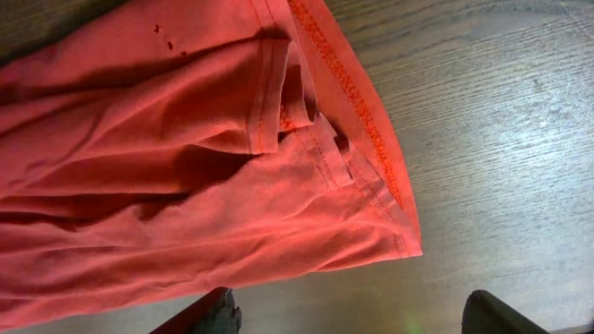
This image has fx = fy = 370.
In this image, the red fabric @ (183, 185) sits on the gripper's left.
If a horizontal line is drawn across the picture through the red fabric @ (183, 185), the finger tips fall below it.
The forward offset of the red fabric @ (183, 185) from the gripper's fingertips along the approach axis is 11.3 cm.
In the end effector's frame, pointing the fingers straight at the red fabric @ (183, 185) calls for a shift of 9.4 cm to the left and 2.1 cm down.
